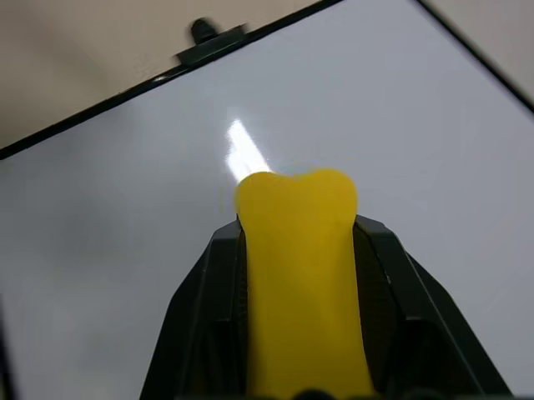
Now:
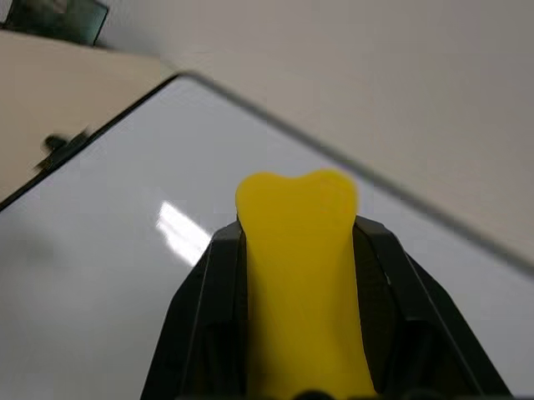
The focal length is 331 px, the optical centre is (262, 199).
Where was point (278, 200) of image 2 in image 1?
moved
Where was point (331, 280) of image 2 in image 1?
moved
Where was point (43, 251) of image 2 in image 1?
[148, 176]
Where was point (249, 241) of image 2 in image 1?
moved
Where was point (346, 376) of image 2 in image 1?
moved
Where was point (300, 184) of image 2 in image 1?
moved
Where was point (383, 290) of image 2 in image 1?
on the gripper
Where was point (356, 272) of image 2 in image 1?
on the gripper
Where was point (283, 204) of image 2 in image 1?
moved
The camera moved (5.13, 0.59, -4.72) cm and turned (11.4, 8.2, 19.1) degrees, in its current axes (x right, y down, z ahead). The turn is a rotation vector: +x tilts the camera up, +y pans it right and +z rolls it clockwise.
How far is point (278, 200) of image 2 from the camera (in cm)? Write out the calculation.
In image 1: it moved, so can't triangulate
Estimated depth ≈ 9.2 cm
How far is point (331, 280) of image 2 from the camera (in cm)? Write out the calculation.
In image 1: it moved, so can't triangulate
Estimated depth ≈ 8.4 cm
